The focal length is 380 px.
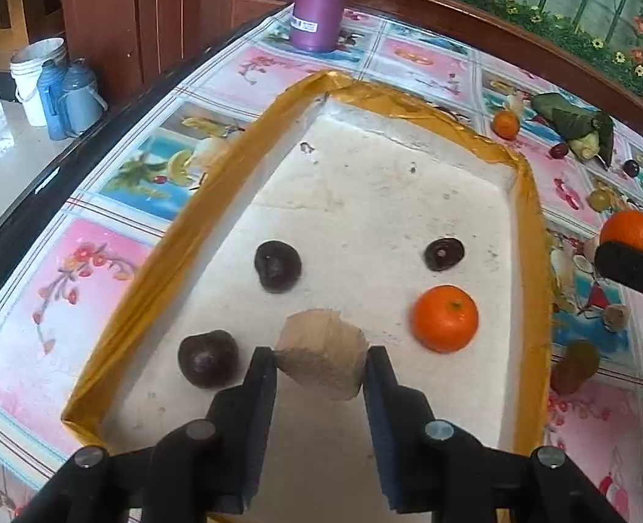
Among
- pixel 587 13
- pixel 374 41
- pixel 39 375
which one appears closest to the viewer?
pixel 39 375

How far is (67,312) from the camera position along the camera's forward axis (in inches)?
6.61

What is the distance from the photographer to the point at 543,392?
0.490 feet

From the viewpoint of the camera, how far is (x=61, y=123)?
1.226 m

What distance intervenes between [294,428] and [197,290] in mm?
85

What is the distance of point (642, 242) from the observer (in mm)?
132

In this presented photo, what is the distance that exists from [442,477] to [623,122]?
159.1cm

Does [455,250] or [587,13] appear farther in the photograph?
[587,13]

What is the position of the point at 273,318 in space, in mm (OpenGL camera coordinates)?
(-24, -29, -189)

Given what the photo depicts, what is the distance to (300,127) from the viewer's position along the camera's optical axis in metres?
0.269

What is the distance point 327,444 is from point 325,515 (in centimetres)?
3.3

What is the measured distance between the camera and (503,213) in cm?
27.4

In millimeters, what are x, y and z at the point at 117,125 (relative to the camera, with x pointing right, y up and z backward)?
(-164, 110, -259)

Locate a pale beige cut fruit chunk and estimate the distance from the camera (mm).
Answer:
(322, 352), 104 mm

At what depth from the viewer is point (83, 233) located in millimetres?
198

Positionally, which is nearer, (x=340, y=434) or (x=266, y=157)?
(x=340, y=434)

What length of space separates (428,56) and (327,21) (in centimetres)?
15.8

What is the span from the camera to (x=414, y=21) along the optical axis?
1034mm
